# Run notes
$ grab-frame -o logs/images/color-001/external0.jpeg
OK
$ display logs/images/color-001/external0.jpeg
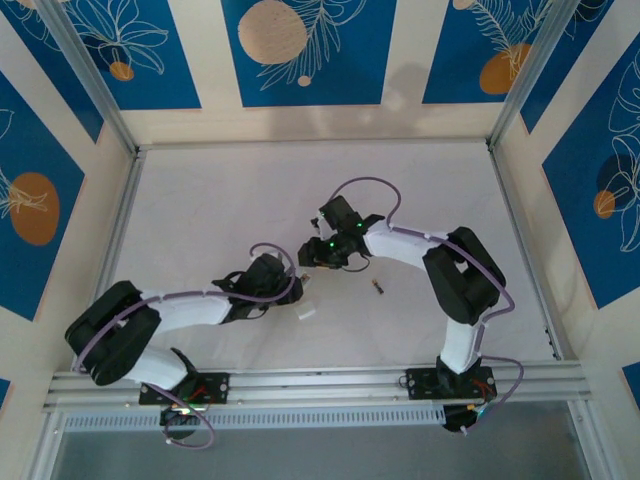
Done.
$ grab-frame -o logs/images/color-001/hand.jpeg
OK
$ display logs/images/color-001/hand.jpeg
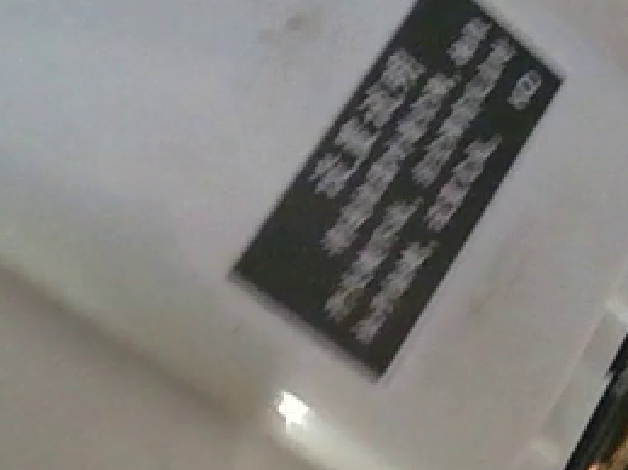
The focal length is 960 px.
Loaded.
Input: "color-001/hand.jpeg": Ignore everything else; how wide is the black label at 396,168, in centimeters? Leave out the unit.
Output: 1.7
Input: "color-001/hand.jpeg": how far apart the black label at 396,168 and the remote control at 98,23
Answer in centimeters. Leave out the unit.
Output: 2.9
